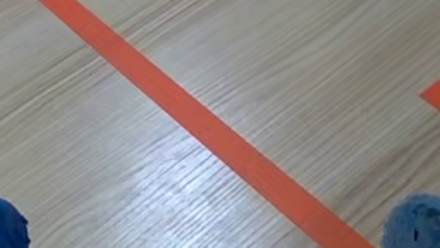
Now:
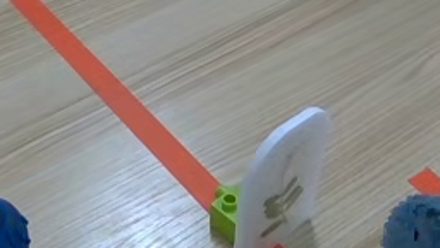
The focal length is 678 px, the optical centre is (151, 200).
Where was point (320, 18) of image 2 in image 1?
out of view
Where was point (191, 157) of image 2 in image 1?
[191, 98]
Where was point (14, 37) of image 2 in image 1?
out of view
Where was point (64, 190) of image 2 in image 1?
[64, 146]
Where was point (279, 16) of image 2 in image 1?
out of view
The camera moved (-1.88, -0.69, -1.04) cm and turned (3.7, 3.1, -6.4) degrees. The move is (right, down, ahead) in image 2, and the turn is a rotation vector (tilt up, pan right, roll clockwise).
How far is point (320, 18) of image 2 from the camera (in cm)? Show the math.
Match in image 1: out of view, so can't triangulate
Estimated depth ≈ 52.3 cm
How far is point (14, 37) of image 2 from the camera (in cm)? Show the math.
Match in image 1: out of view, so can't triangulate
Estimated depth ≈ 51.4 cm
